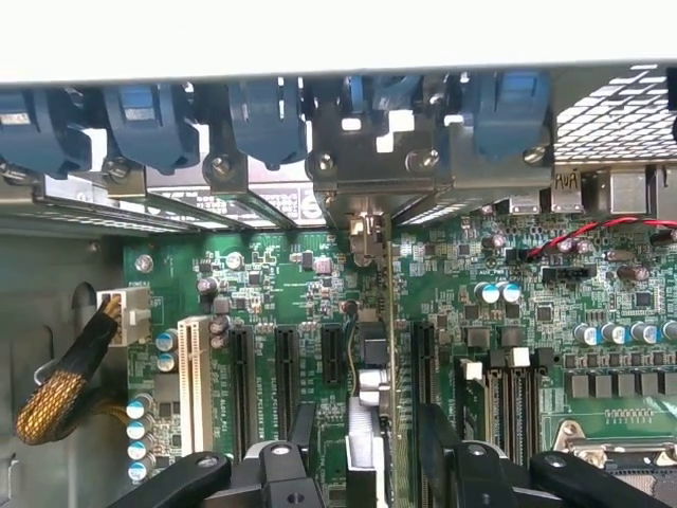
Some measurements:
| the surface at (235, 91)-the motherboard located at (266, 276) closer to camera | the surface at (235, 91) |
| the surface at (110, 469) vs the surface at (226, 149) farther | the surface at (110, 469) |
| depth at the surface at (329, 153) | 80 millimetres |
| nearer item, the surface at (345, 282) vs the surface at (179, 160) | the surface at (179, 160) |
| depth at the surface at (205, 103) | 77 millimetres |
